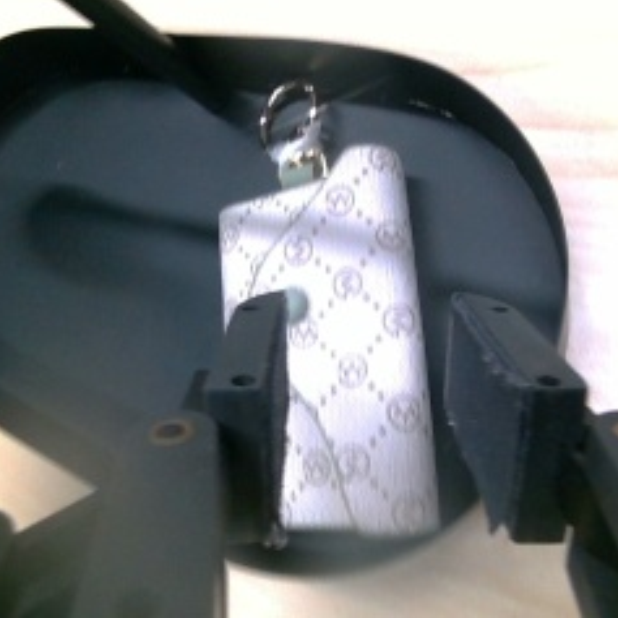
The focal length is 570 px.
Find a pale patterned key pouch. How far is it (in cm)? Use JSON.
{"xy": [350, 316], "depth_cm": 16.4}
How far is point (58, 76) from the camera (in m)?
0.267
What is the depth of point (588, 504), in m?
0.069
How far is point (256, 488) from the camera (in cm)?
7.7
